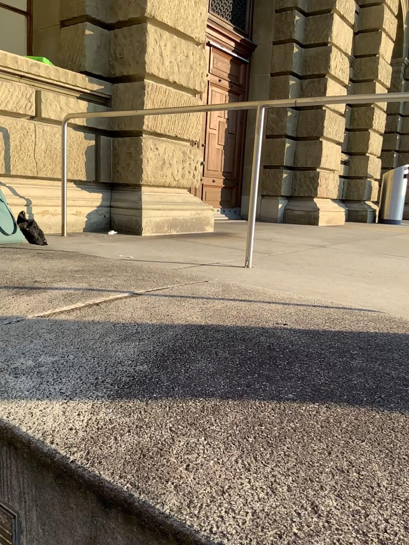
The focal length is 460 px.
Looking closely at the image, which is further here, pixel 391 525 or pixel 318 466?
pixel 318 466

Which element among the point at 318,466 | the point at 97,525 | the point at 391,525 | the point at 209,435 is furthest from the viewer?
the point at 97,525

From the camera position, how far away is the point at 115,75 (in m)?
4.60

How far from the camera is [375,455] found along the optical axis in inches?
30.2

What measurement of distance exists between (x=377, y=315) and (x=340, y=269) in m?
1.41

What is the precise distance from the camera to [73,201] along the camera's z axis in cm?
434

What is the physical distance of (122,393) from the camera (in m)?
0.96

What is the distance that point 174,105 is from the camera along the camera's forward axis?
15.8ft

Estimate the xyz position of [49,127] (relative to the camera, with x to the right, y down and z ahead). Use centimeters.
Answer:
(-138, -129, 412)

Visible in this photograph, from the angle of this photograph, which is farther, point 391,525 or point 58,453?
point 58,453

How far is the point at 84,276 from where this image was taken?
6.76ft

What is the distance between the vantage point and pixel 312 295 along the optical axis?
2.08 metres

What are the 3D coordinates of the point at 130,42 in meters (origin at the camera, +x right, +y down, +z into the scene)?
(-0.71, -2.22, 4.47)

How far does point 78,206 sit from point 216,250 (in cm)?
150

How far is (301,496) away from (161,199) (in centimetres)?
417

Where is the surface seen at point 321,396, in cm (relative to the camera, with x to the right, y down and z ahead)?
(24, 26, 98)

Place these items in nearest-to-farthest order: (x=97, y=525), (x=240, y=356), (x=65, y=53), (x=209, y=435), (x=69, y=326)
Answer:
(x=209, y=435)
(x=97, y=525)
(x=240, y=356)
(x=69, y=326)
(x=65, y=53)

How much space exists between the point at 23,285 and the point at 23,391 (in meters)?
0.98

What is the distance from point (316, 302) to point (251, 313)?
1.43 ft

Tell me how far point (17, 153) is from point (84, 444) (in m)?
3.58

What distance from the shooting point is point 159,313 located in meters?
1.53

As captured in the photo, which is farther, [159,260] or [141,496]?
[159,260]

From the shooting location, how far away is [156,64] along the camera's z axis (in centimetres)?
453
